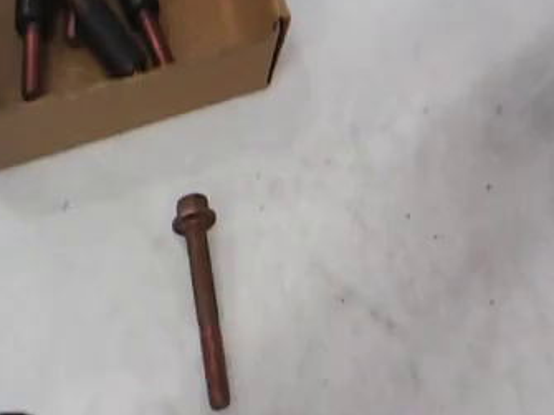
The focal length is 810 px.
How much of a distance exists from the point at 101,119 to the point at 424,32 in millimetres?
148

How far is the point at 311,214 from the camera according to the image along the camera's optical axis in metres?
0.326

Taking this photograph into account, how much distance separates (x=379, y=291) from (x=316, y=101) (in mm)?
85

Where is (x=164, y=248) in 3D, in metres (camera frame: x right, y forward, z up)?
(-0.043, 0.312, -0.016)

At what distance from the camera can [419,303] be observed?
31.9 centimetres

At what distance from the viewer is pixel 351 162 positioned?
13.28 inches

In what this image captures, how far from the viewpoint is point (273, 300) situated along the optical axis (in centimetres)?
31.1

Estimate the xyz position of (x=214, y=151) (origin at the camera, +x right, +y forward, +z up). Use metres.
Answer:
(-0.026, 0.333, 0.023)

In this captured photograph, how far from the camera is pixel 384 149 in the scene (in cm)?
34.2

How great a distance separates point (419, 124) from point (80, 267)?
15.2cm

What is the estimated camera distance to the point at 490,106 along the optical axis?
1.173 feet

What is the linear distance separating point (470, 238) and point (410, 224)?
0.079ft

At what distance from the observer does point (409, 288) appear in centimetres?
32.0

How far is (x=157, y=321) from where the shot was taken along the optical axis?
30.0 centimetres

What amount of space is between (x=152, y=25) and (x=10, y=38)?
6.0cm

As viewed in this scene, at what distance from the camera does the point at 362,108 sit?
1.142 ft

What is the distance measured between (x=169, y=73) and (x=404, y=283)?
0.400ft

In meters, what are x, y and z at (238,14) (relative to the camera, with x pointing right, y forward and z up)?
(-0.017, 0.357, 0.084)
